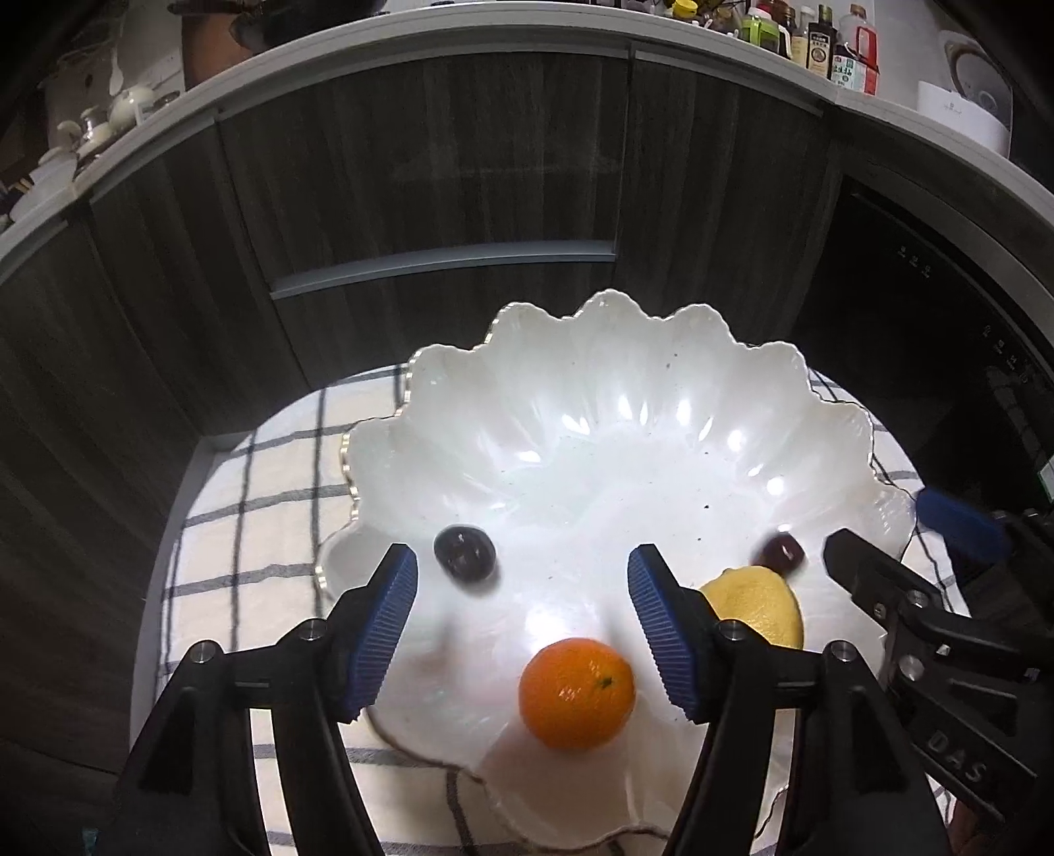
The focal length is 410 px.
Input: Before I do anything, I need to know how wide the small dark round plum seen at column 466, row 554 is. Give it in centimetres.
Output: 2.9 cm, roughly.
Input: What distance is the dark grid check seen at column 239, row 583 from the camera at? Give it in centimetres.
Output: About 19.3 cm from the camera.
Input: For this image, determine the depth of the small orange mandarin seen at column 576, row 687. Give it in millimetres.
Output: The small orange mandarin seen at column 576, row 687 sits about 127 mm away.
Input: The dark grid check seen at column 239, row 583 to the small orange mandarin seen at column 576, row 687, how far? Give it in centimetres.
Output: The distance is about 20.3 cm.
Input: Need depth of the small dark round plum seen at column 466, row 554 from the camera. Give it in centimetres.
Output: The depth is 17.5 cm.
